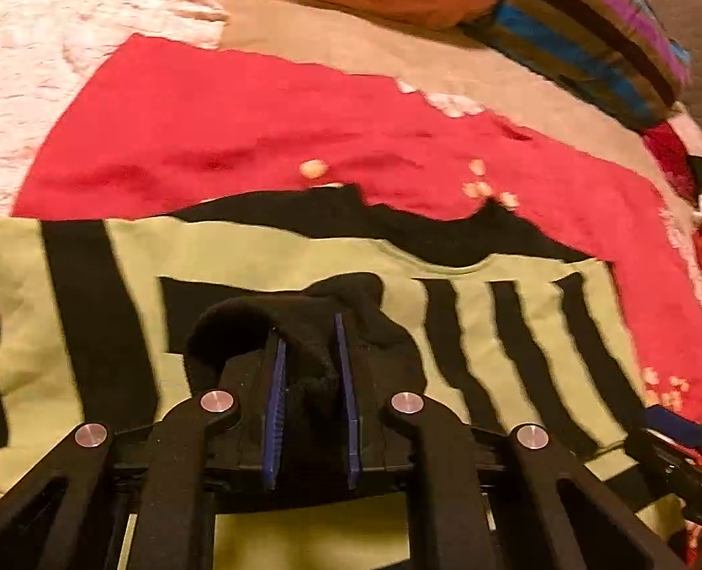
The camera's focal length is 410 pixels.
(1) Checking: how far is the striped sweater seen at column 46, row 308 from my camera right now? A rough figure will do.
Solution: 16 centimetres
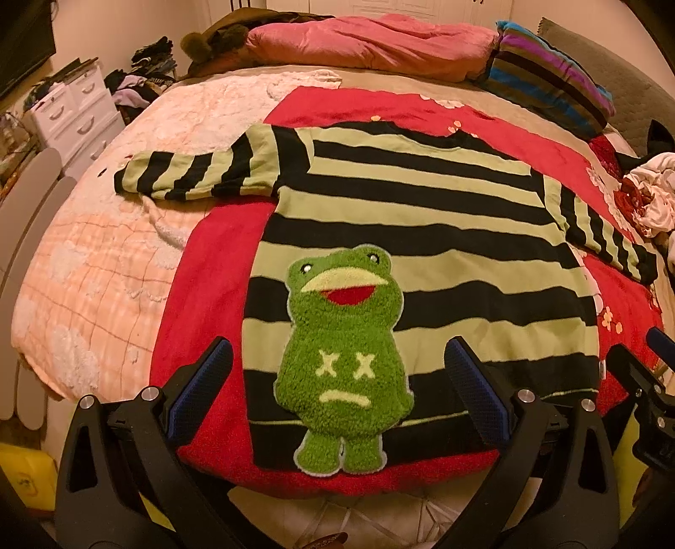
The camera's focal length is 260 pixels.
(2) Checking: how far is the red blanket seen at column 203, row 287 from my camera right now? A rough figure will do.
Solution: 24 centimetres
